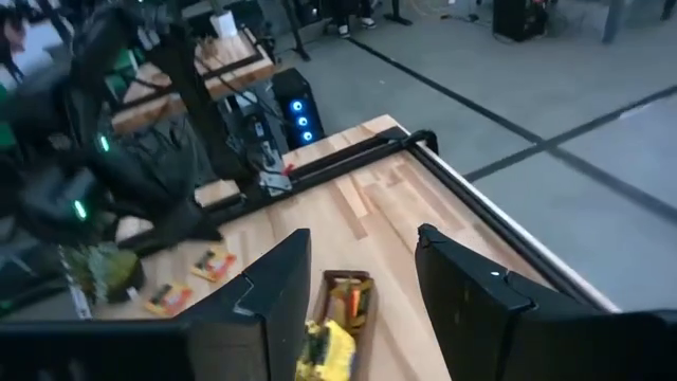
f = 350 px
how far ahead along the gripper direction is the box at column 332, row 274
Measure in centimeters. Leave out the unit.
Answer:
33.5
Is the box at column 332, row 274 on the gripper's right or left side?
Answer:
left
